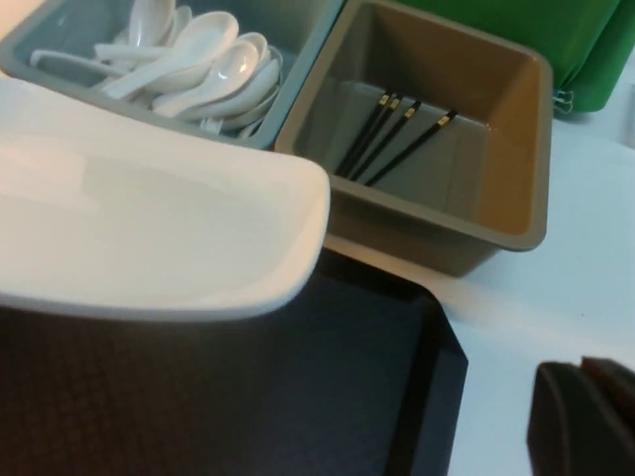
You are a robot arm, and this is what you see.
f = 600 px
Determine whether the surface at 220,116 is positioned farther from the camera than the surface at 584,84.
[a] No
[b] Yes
[a]

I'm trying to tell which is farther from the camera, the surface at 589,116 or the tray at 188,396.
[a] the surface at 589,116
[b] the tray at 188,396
[a]

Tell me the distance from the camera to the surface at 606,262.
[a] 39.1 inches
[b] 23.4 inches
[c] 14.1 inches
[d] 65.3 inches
[b]

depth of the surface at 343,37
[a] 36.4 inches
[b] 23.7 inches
[b]

